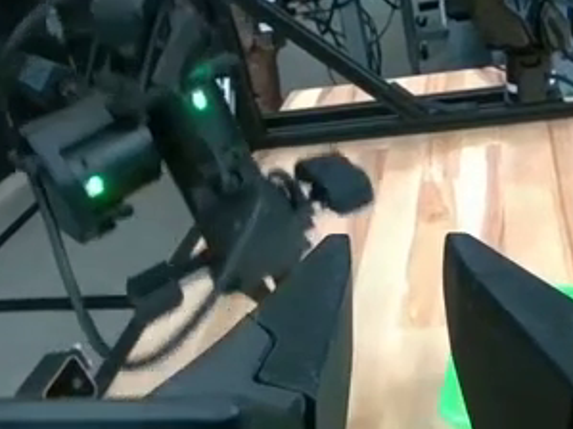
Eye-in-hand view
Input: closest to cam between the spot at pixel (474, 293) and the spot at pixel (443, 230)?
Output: the spot at pixel (474, 293)
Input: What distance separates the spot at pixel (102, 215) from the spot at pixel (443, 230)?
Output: approx. 13.0 in
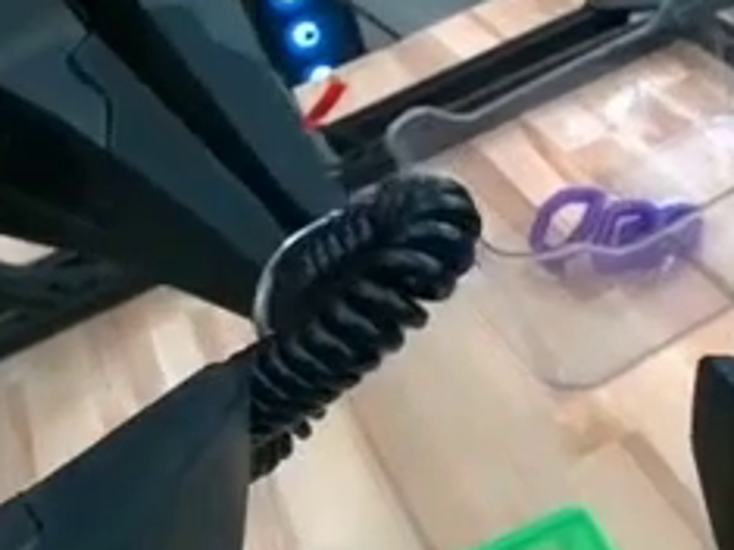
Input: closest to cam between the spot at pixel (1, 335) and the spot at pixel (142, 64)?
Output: the spot at pixel (142, 64)
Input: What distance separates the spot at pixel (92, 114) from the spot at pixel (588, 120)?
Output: approx. 24.3 in
